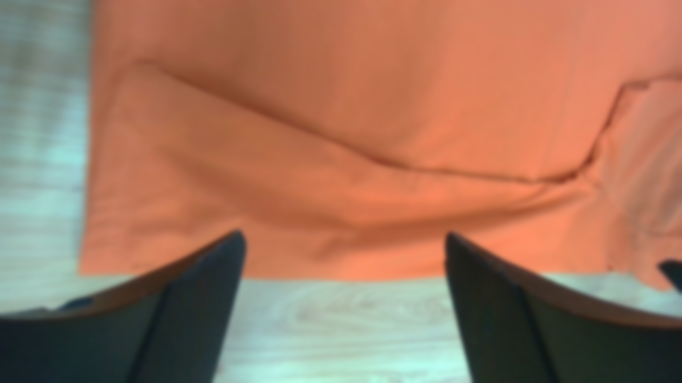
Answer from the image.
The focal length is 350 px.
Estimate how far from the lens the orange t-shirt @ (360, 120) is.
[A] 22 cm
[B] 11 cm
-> [A] 22 cm
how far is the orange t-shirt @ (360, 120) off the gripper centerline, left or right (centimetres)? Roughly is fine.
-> 1 cm right
